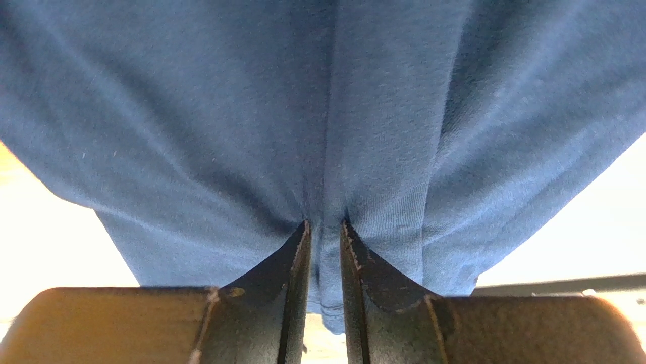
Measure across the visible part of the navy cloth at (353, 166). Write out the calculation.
Real span ≈ 19.9 cm
Edges: (27, 166), (607, 166)
Apparent span = 607 − 27 = 580 px
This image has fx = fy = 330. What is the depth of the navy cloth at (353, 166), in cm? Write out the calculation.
Distance from the camera = focal length × real span ÷ apparent span = 330 × 19.9 ÷ 580 = 11.3 cm
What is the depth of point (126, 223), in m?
0.139
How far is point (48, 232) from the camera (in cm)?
15.7
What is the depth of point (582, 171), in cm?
11.9
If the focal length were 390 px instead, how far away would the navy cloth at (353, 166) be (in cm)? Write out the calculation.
Distance from the camera = focal length × real span ÷ apparent span = 390 × 19.9 ÷ 580 = 13.4 cm
